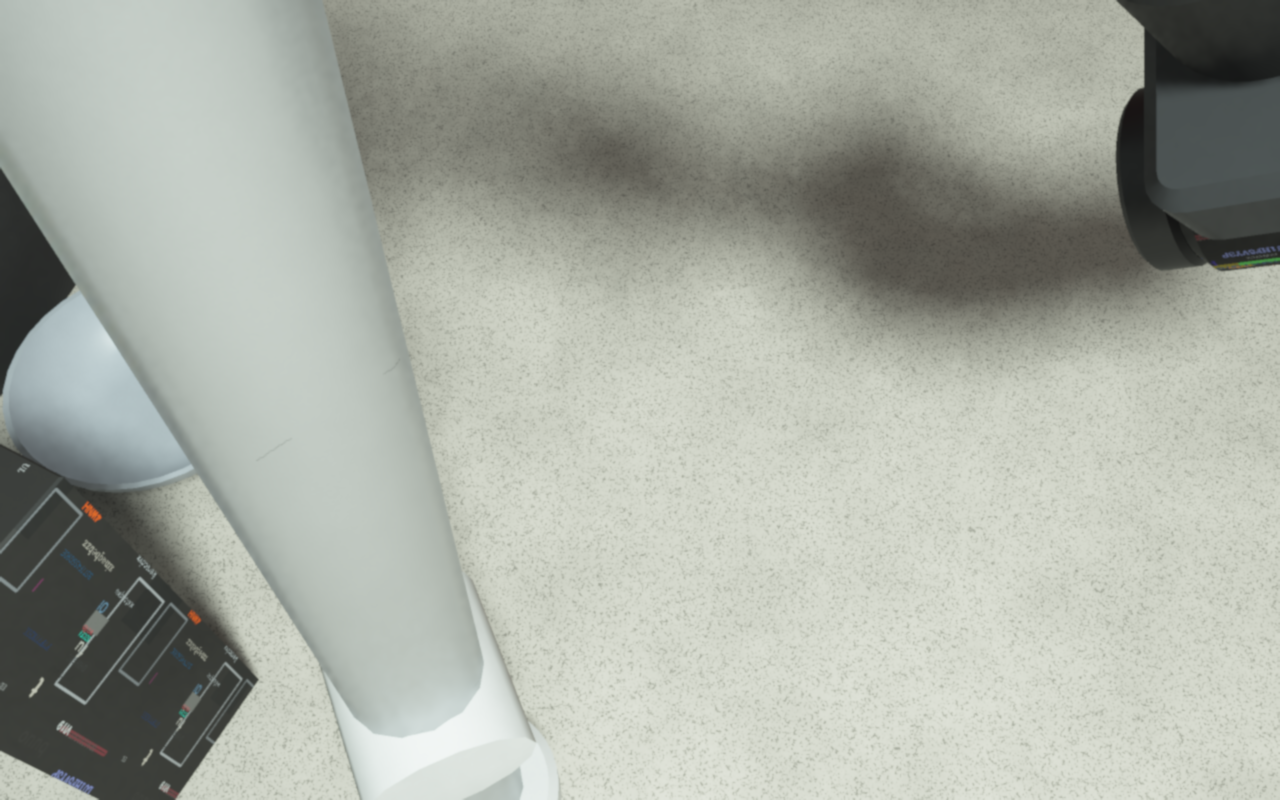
From the camera, how far is the spot at column 229, row 180, in cm? Use a full sentence.
Answer:
From the viewpoint of this photo, the spot at column 229, row 180 is 12.3 centimetres away.
From the camera, how far is the spot at column 1238, row 684, in cm? Use a full sentence.
Answer:
From the viewpoint of this photo, the spot at column 1238, row 684 is 52.2 centimetres away.
From the camera, how far is the spot at column 757, row 621, in cm? Use a full sentence.
Answer:
From the viewpoint of this photo, the spot at column 757, row 621 is 53.5 centimetres away.
